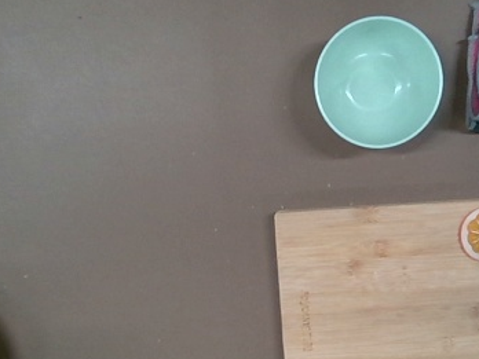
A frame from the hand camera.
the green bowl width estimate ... 5 inches
